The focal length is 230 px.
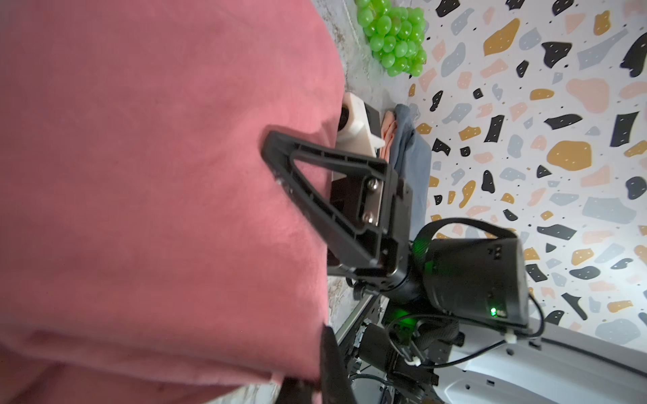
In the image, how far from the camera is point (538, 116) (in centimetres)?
44.1

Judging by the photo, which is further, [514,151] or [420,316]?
[514,151]

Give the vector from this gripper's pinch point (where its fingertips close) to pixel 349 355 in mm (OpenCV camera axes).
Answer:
(53, 187, 302)

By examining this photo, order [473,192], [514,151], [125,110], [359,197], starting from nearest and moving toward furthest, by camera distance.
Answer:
[125,110], [359,197], [514,151], [473,192]

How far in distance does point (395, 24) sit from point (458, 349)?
1.167ft

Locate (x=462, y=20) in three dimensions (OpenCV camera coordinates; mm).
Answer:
(289, -361, 461)

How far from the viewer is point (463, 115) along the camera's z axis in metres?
0.51

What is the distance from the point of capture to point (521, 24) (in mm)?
420

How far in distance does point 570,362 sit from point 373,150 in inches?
8.83

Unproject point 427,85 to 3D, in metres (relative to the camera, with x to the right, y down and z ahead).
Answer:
(0.249, -0.270, 0.525)

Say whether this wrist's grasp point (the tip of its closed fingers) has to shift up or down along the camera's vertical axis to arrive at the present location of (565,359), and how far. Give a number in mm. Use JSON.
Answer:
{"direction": "down", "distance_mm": 62}

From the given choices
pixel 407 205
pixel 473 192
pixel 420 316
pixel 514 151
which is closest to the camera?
pixel 407 205

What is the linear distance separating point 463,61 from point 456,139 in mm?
149

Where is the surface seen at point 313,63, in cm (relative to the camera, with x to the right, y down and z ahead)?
(-0.4, -7.7, 12.8)

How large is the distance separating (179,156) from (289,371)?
0.239 ft

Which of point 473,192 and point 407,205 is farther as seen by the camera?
point 473,192

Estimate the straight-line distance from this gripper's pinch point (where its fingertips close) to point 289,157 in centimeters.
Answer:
7.3

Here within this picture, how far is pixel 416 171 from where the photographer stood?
41.8cm

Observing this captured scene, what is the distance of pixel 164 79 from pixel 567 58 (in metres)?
0.63

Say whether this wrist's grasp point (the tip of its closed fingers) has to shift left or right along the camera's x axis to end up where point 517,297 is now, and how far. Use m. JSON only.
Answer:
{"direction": "right", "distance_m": 0.118}

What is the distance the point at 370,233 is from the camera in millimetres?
120

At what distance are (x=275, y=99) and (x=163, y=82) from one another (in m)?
0.04

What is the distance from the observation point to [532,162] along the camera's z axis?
1.522 ft

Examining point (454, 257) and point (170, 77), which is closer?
point (170, 77)

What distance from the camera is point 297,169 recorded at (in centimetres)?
10.2

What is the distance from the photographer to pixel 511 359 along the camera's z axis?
7.78 inches

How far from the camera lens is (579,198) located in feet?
1.45
